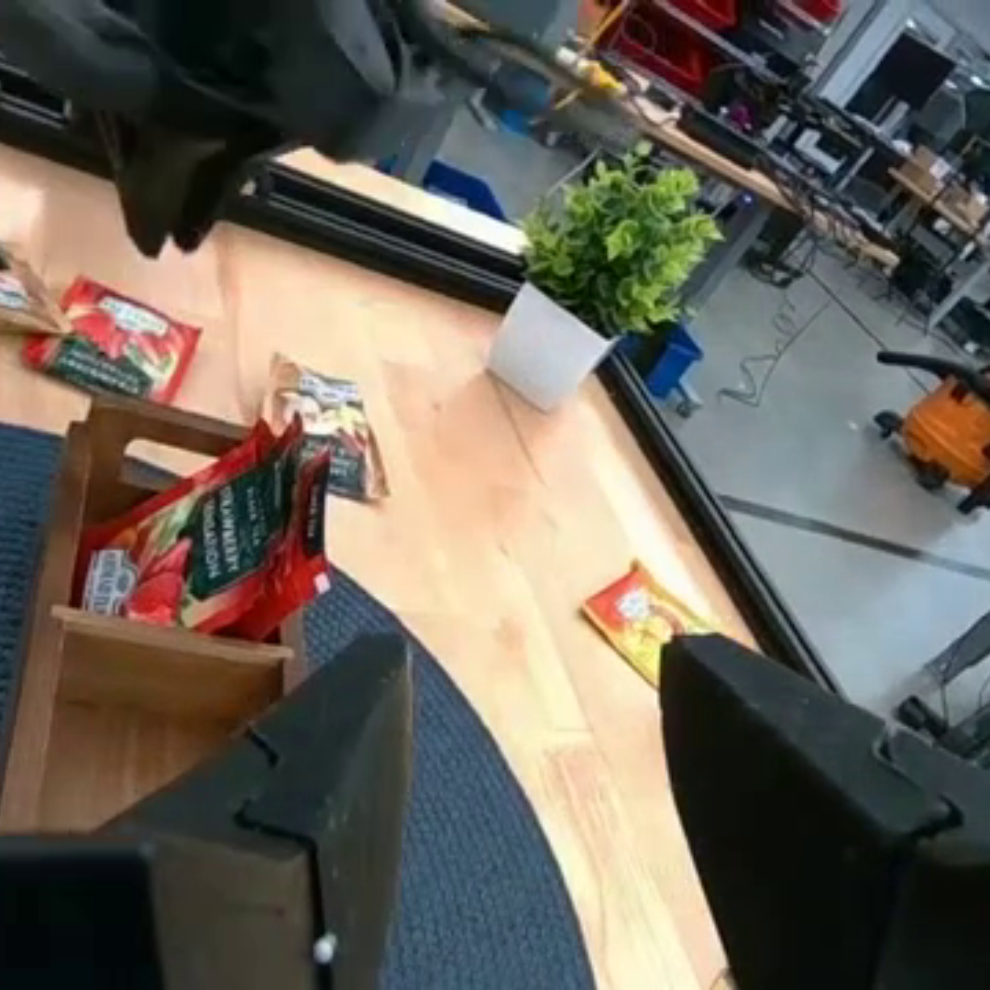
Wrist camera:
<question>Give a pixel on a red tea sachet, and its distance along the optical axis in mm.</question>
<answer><213, 537>, 275 mm</answer>
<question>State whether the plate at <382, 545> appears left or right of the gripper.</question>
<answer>no plate in view</answer>
